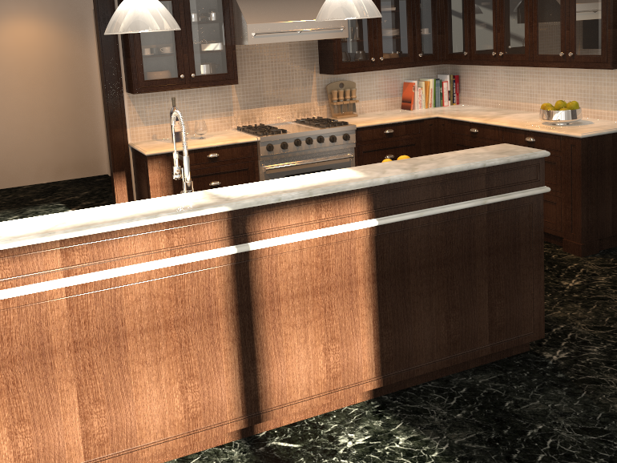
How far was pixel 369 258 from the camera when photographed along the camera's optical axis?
3.29 meters

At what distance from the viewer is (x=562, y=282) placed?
4.86 metres

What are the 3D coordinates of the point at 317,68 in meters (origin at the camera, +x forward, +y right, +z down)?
(6.55, 0.09, -1.53)

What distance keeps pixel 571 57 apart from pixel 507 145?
6.74 feet

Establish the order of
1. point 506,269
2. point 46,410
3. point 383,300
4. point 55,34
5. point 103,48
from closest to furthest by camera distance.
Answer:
point 46,410 → point 383,300 → point 506,269 → point 103,48 → point 55,34

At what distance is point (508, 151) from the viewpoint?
11.9ft

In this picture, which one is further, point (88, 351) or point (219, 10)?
point (219, 10)

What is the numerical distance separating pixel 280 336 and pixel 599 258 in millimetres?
3072

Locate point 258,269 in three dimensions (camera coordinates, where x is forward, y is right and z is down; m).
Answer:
(3.05, -0.21, 0.16)

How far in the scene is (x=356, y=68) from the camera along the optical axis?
6395 mm

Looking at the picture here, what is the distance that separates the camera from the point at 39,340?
271 centimetres

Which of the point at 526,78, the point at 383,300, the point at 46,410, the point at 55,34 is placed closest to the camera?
the point at 46,410

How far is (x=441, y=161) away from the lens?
348 centimetres

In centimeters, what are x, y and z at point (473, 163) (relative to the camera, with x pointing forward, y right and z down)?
(340, 79, -33)

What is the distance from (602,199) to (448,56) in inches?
85.3

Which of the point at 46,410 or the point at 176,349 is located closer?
the point at 46,410

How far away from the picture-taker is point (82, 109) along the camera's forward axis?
906 cm

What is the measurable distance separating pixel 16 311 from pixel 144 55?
3362mm

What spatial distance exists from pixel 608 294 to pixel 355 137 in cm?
243

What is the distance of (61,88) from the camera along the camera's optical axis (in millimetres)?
8882

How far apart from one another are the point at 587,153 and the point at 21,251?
4.04 metres

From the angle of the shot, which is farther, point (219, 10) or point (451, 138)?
point (451, 138)

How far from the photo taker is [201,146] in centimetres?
558
